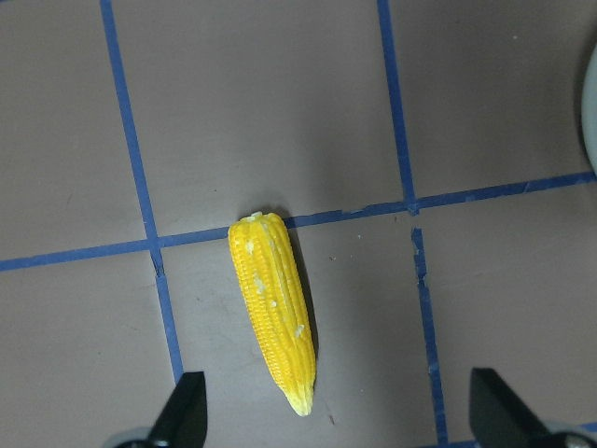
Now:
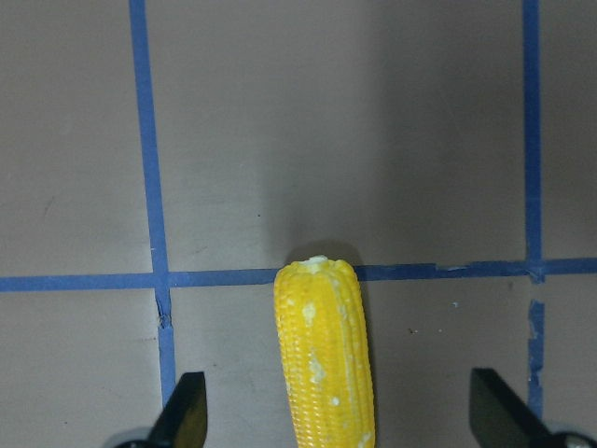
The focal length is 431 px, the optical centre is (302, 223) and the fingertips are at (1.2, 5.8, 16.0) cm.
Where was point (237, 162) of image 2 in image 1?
[196, 155]
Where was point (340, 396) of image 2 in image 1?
[277, 300]
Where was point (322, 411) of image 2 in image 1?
[267, 311]
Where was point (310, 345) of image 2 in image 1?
[253, 269]
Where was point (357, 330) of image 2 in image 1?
[285, 257]
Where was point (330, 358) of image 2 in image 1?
[267, 276]
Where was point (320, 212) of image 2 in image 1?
[257, 183]
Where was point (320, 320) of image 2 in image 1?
[257, 251]
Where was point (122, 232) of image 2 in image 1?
[122, 213]
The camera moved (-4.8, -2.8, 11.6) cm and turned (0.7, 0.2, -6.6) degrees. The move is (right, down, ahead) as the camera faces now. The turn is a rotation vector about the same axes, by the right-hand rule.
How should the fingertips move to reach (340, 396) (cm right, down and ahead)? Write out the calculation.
Match in image 1: (277, 300)
Lens distortion: small
Corrected for the turn = (277, 300) rotated by (-0.7, -0.2, 6.6) degrees = (266, 302)
Disparity in y = 302 - 396 = -94 px
Pixels from centre = 302 - 223 = 79 px
Depth = (focal length * move down - pixels from centre * move ahead) / disparity = (431 * (-2.8) - 79 * 11.6) / (-94) = (-1206.8 - 916.4) / (-94) = -2123.2 / (-94) = 22.6 cm
Right of the camera = (x - centre x) * depth / focal length = (340 - 302) * 22.6 / 431 = 2.0 cm
Down from the camera = (y - centre y) * depth / focal length = (396 - 223) * 22.6 / 431 = 9.1 cm
Offset = (right, down, depth) - fingertips = (2.0, 9.1, 22.6) - (1.2, 5.8, 16.0) = (0.8, 3.3, 6.6) cm
Between the fingers? no
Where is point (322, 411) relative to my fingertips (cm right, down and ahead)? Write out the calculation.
Match in image 1: (267, 311)
Lens distortion: small
Corrected for the turn = (267, 311) rotated by (-0.7, -0.2, 6.6) degrees = (255, 312)
Disparity in y = 312 - 411 = -99 px
Pixels from centre = 312 - 223 = 89 px
Depth = (focal length * move down - pixels from centre * move ahead) / disparity = (431 * (-2.8) - 89 * 11.6) / (-99) = (-1206.8 - 1032.4) / (-99) = -2239.2 / (-99) = 22.6 cm
Right of the camera = (x - centre x) * depth / focal length = (322 - 302) * 22.6 / 431 = 1.0 cm
Down from the camera = (y - centre y) * depth / focal length = (411 - 223) * 22.6 / 431 = 9.9 cm
Offset = (right, down, depth) - fingertips = (1.0, 9.9, 22.6) - (1.2, 5.8, 16.0) = (-0.2, 4.1, 6.6) cm
Between the fingers? no
